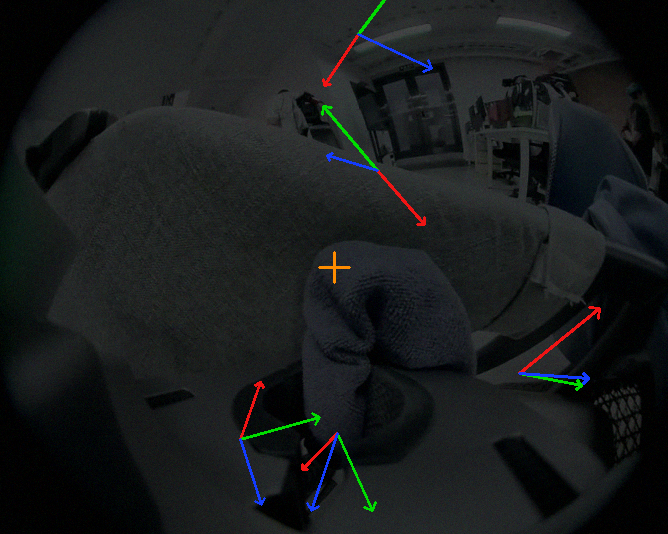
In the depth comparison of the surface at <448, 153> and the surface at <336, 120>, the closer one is the surface at <336, 120>.
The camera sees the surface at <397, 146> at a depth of 3.6 m.
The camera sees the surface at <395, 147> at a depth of 3.7 m.
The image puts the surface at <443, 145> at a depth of 3.0 m.
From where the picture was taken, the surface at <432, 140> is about 3.1 m away.
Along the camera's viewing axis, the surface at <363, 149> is 2.4 m out.
